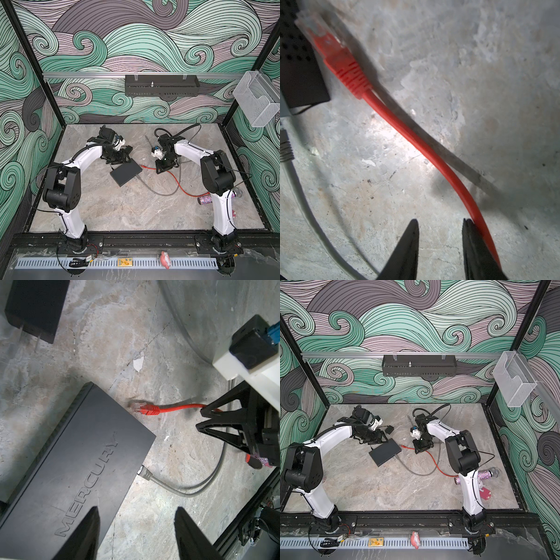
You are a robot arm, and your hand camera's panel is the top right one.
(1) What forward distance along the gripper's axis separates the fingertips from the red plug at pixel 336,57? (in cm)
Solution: The red plug at pixel 336,57: 2.8 cm.
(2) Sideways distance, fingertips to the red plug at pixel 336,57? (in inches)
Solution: Best guess: 2.0 in to the left.
